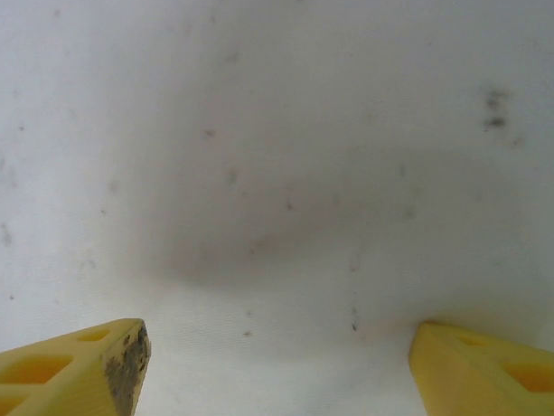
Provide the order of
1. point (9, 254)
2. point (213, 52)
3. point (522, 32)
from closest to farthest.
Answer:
point (522, 32)
point (213, 52)
point (9, 254)

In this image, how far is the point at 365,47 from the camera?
0.087 meters

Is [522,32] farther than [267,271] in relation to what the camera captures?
No

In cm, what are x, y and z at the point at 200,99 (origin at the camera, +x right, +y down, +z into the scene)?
(-2.2, -3.0, 10.0)

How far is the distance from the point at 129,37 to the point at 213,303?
0.083 meters

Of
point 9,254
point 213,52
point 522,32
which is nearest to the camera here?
point 522,32

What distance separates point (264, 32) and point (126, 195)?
0.064 meters

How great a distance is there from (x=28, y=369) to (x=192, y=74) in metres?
0.080

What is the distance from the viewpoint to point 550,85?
0.077 meters

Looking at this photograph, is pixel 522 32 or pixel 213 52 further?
pixel 213 52

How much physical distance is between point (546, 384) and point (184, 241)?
0.305 ft

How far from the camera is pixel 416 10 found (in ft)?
0.270

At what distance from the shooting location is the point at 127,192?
0.365 feet

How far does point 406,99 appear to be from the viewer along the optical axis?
85mm

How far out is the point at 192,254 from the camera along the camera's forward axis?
0.107 metres

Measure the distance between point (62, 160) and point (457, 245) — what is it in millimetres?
121

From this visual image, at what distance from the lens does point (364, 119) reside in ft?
0.291

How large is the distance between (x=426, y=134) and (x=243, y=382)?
8.8cm

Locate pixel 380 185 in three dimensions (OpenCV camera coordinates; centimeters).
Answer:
(2.6, -0.6, 9.0)

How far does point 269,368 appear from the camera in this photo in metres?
0.105

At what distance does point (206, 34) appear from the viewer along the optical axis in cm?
9.7

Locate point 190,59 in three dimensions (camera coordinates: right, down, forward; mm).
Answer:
(-24, -42, 100)

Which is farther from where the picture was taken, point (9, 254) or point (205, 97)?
point (9, 254)
